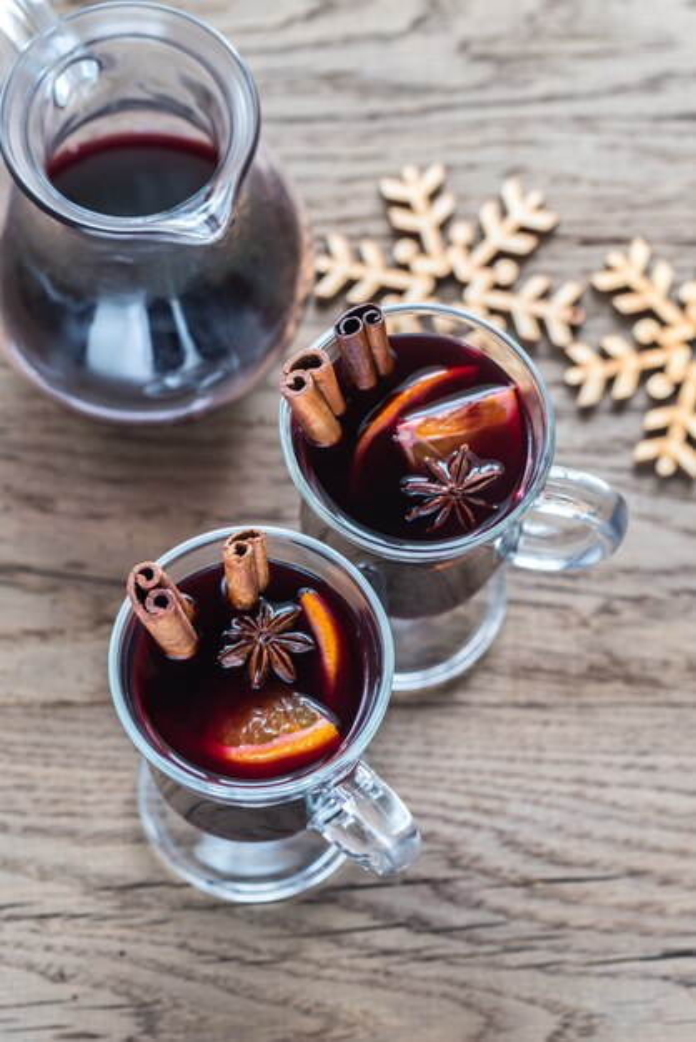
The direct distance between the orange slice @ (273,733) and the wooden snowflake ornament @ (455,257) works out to 22 cm.
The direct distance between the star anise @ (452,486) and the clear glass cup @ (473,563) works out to 3 cm.
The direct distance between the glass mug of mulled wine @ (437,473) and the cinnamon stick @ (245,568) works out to 7 cm.
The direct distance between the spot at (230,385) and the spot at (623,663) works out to 16 cm.
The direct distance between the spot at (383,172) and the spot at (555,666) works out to 19 cm.
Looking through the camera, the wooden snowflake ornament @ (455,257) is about 82 cm away.
